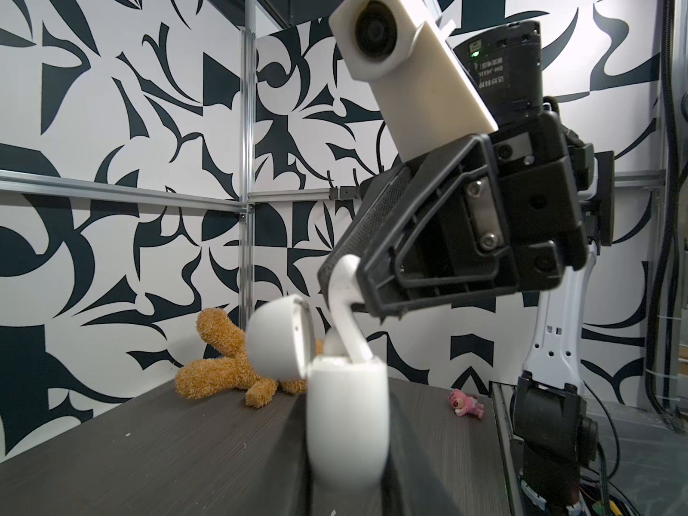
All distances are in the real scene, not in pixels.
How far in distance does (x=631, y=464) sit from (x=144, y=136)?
3.524 feet

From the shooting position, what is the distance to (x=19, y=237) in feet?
1.578

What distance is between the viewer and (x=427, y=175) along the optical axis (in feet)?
0.359

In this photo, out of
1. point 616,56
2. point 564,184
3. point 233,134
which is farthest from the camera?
point 233,134

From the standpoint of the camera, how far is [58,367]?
53.8 centimetres

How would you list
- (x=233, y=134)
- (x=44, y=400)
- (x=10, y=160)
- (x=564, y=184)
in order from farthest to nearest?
1. (x=233, y=134)
2. (x=44, y=400)
3. (x=10, y=160)
4. (x=564, y=184)

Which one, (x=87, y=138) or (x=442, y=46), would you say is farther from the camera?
(x=87, y=138)

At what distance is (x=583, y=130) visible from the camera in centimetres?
60.2

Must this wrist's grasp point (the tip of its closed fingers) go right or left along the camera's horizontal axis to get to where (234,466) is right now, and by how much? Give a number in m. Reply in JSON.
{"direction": "left", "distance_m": 0.164}

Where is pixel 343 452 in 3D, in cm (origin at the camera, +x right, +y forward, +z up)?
(0.0, 7.0, -4.3)

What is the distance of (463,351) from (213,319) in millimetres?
604

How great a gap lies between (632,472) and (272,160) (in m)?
1.007

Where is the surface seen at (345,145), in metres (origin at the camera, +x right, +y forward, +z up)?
(0.005, 0.817, 0.302)

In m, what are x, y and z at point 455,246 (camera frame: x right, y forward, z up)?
(0.049, 0.127, 0.005)

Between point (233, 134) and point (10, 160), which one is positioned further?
point (233, 134)

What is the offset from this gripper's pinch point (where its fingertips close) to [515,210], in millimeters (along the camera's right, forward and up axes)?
(75, 28, 67)

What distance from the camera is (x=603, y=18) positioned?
574mm

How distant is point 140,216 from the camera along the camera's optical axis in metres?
0.658

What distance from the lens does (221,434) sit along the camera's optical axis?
511mm

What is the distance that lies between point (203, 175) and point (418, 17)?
817 millimetres

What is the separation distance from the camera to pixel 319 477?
0.222ft

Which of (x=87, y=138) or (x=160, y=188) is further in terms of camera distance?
(x=160, y=188)

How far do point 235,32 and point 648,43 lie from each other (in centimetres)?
102.8

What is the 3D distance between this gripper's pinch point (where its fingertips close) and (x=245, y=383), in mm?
614

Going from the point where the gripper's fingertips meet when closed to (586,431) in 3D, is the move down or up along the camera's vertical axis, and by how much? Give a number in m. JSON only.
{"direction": "down", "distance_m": 0.147}

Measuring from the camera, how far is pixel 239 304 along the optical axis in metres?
0.966

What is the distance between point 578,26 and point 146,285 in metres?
1.094
